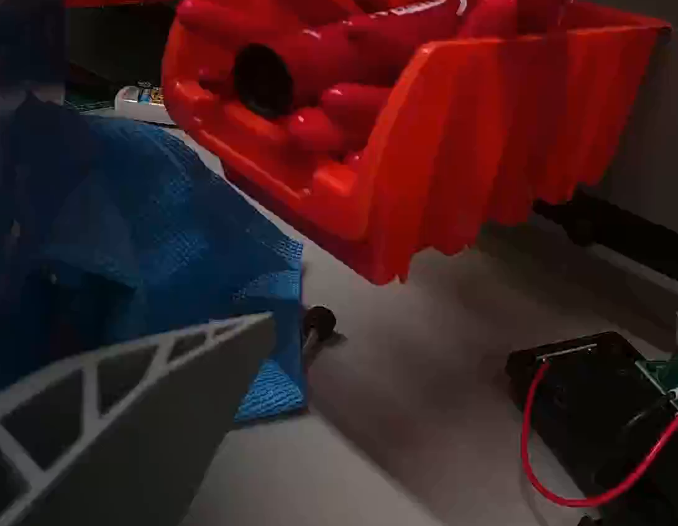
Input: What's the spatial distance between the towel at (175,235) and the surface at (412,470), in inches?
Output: 4.7
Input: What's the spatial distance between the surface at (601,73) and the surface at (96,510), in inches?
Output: 7.3
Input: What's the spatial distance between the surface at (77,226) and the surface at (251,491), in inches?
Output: 4.0
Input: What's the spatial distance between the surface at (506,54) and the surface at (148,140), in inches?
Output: 5.1
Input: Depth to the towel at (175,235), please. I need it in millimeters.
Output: 230
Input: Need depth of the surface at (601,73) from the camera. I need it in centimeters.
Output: 18.8
